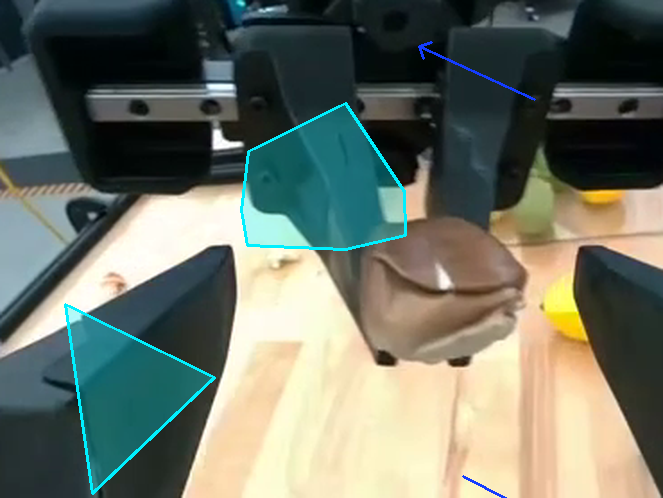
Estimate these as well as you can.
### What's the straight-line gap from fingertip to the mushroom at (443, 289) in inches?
0.8 inches.

